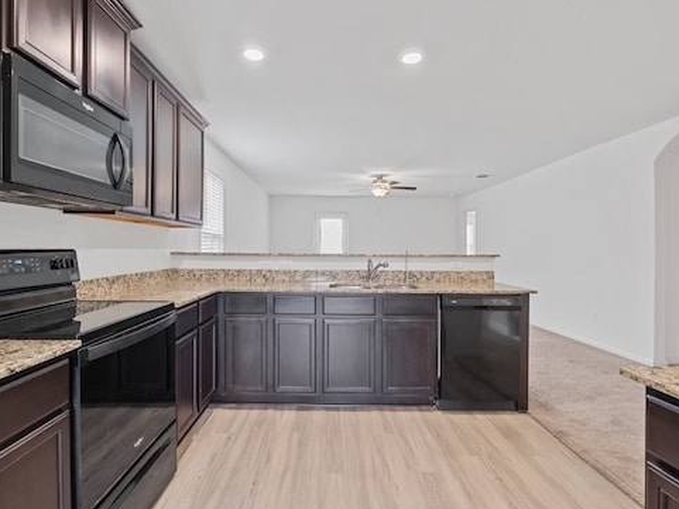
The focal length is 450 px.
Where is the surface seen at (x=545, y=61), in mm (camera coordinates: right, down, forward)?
(1302, -1229, 2938)

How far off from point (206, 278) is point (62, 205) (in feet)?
6.11

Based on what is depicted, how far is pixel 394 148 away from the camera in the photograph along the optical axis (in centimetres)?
540

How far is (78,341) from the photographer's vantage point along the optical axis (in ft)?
4.76

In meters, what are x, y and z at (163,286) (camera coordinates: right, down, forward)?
(-1.42, 0.26, 3.53)

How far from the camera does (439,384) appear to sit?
11.1 ft

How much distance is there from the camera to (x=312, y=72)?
9.97ft

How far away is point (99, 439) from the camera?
162 centimetres

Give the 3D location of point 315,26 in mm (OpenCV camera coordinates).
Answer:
(-133, -1224, 2405)

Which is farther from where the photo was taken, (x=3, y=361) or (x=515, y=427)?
(x=515, y=427)

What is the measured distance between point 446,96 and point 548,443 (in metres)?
2.55

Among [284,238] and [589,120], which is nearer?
[589,120]

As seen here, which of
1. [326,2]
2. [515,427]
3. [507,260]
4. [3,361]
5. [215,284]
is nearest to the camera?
[3,361]

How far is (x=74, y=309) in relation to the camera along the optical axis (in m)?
2.04

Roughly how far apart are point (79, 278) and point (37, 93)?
115 centimetres

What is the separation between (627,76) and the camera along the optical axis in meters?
3.28

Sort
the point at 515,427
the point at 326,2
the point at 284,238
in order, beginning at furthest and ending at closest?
the point at 284,238
the point at 515,427
the point at 326,2

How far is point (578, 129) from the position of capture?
15.4 ft

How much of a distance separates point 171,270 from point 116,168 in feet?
6.18

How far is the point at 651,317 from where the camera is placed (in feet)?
15.3

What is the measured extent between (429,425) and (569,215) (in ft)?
13.8

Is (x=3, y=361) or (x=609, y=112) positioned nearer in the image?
(x=3, y=361)

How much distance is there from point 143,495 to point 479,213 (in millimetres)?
8774
